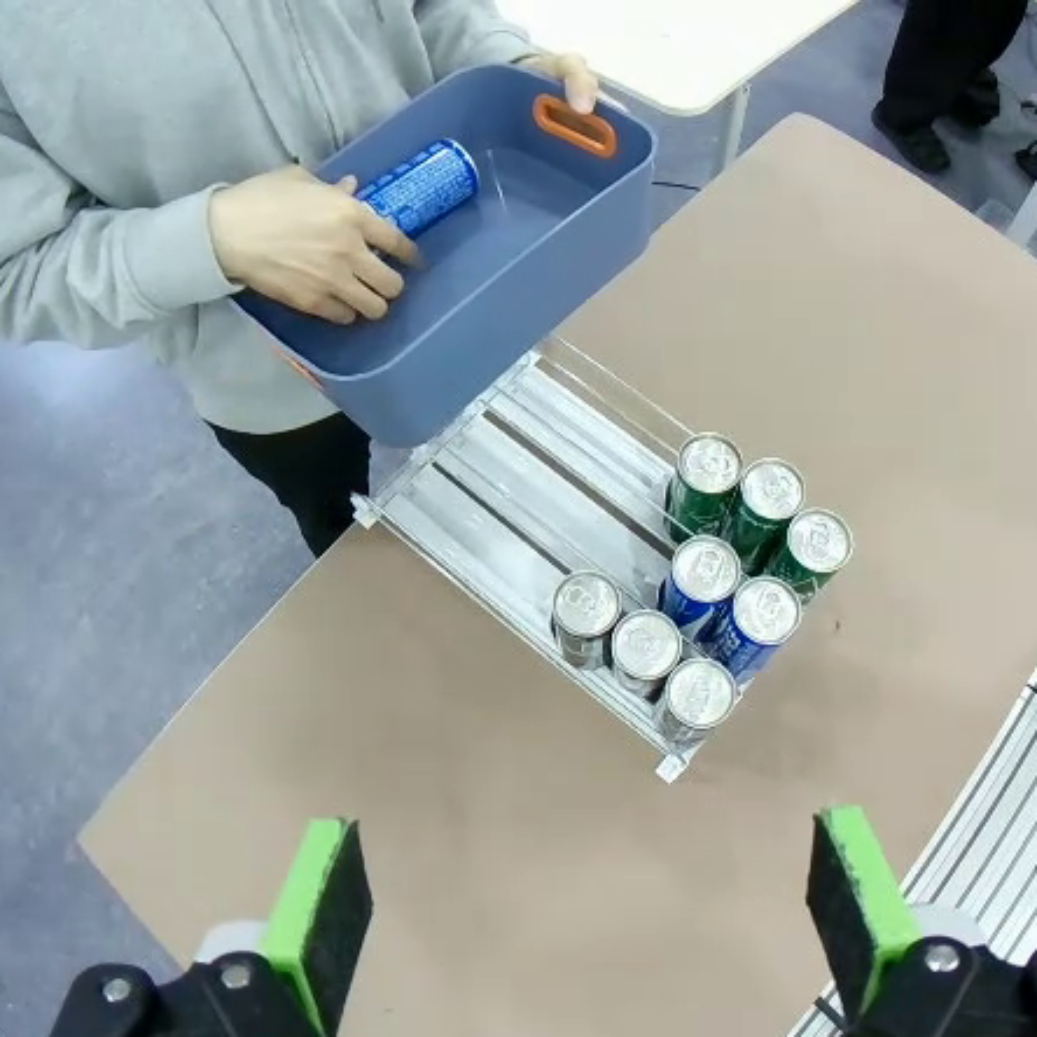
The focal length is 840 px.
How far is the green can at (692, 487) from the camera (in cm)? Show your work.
Physical size ≈ 4.9 cm
Opposite edges: (672, 480), (731, 500)
Size in pixels = √((731 − 672)² + (500 − 480)²) = 62 px
Depth = focal length × physical size ÷ size in pixels = 840 × 4.9 ÷ 62 = 66.4 cm
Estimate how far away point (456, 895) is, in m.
0.67
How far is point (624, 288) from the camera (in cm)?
86.4
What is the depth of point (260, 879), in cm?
66.5
